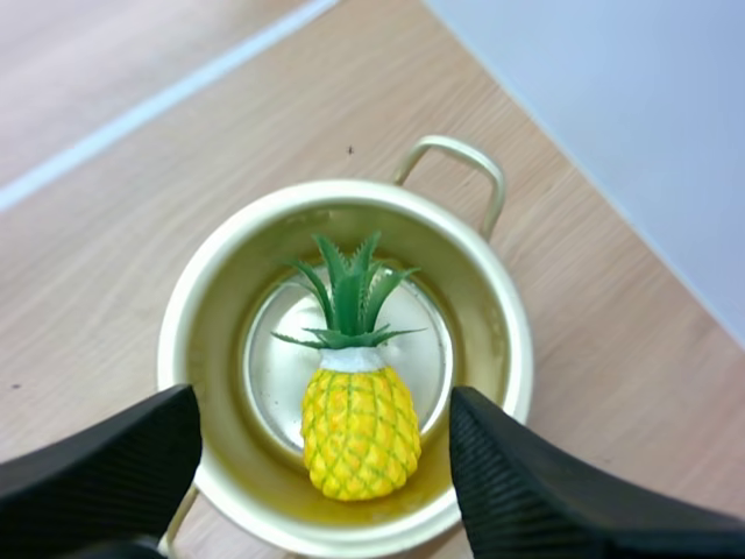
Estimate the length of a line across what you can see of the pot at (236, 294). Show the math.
Actual size: about 16.3 cm
Opposite edges: (158, 359), (530, 339)
Apparent size = sqrt((530 - 158)^2 + (359 - 339)^2) = 373 px
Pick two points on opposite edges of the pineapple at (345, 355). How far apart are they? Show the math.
Actual size: about 11.9 cm
Opposite edges: (342, 254), (350, 500)
Apparent size = sqrt((350 - 342)^2 + (500 - 254)^2) = 246 px
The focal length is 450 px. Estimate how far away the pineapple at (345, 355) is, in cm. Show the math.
Depth = focal length * actual size / apparent size = 450 * 11.9 / 246 = 21.8 cm
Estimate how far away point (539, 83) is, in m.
0.288
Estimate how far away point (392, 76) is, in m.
0.315
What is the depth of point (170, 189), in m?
0.288
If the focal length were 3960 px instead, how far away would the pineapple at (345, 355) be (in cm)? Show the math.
Depth = focal length * actual size / apparent size = 3960 * 11.9 / 246 = 191.6 cm
